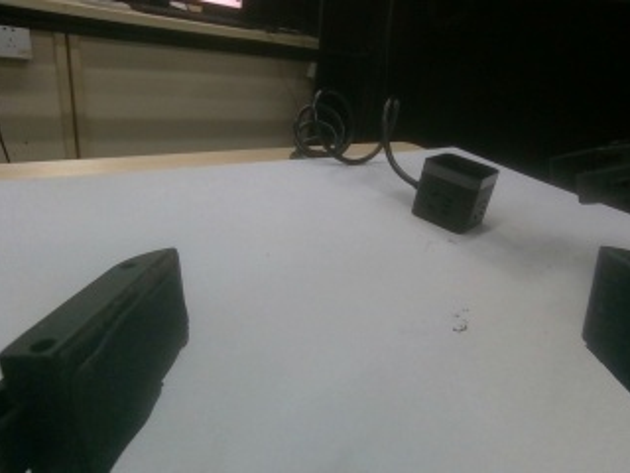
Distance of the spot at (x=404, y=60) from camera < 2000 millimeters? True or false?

true

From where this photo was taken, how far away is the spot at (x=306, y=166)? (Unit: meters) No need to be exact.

around 0.51 meters

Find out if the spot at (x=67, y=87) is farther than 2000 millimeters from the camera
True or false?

false

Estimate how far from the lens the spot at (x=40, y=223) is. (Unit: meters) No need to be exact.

around 0.31 meters

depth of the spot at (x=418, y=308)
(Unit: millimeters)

around 282 millimeters

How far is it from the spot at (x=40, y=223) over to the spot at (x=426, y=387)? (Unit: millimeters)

around 277 millimeters

